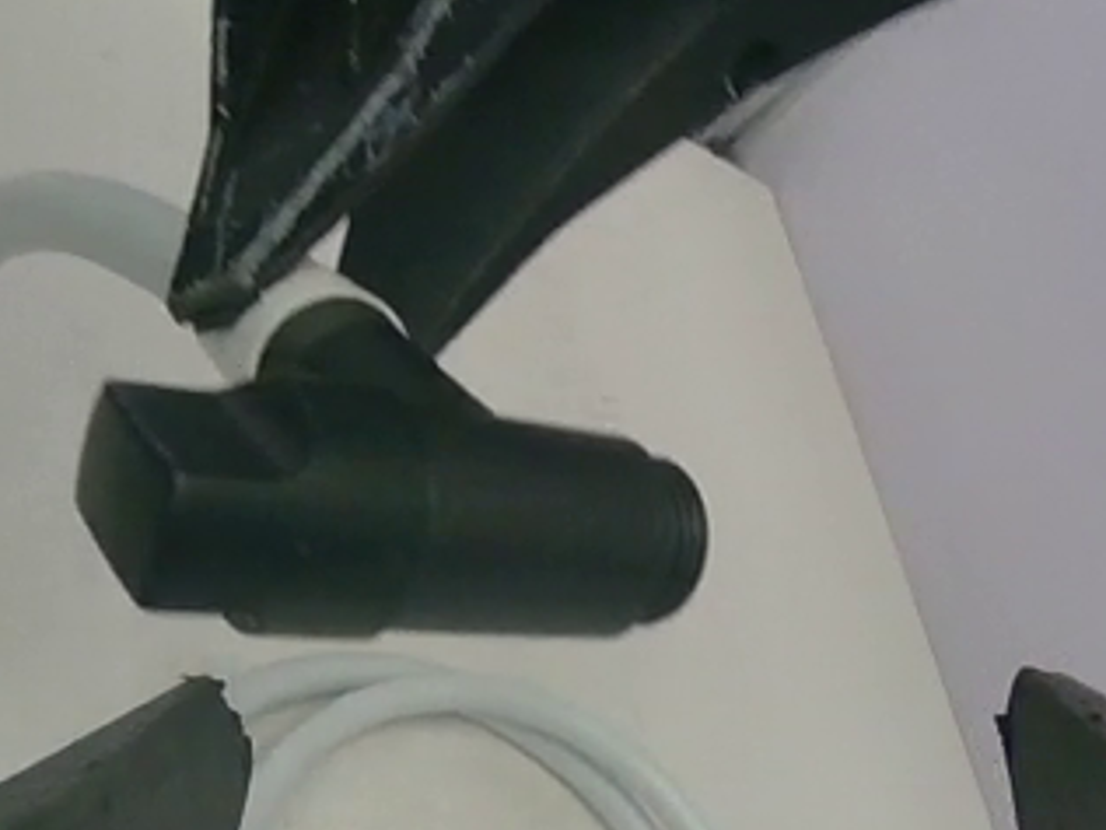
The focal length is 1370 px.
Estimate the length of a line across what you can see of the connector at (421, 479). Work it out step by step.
Physical size: about 6.3 cm
Endpoints: (78, 479), (691, 479)
Size in pixels = 691 - 78 = 613 px
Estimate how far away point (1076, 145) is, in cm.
77.9
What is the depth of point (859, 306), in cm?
88.0
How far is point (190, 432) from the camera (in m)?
0.120
